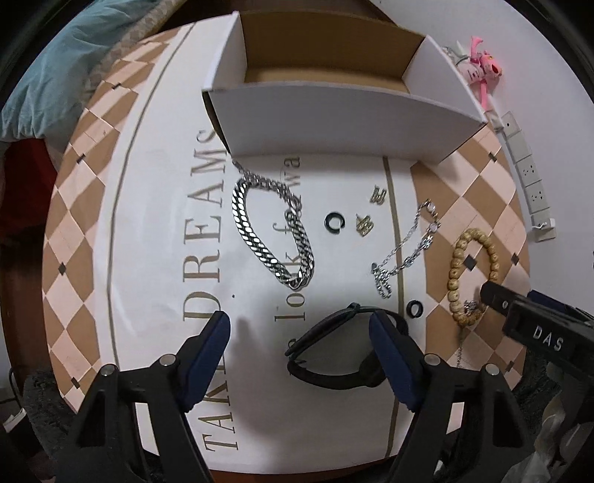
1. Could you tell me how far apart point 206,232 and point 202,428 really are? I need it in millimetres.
151 mm
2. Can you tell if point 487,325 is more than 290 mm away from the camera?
No
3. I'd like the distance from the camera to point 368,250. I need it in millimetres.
152 mm
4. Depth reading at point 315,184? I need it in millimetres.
156 mm
